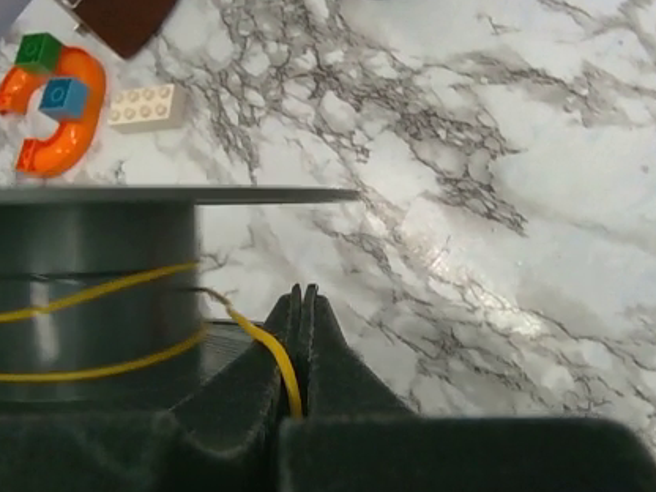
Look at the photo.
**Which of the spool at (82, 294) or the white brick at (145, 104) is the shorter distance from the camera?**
spool

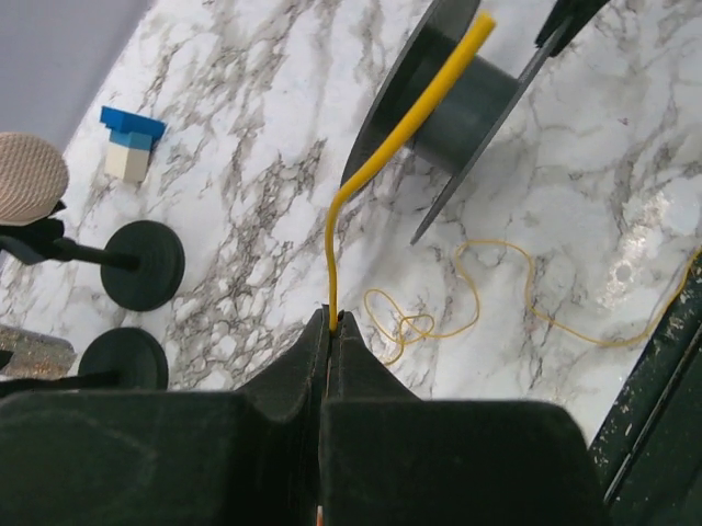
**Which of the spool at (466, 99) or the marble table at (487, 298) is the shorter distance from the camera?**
spool

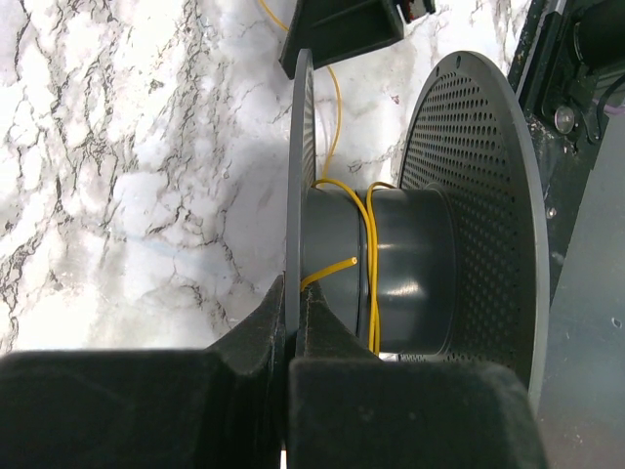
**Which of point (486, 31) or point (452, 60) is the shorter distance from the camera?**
point (452, 60)

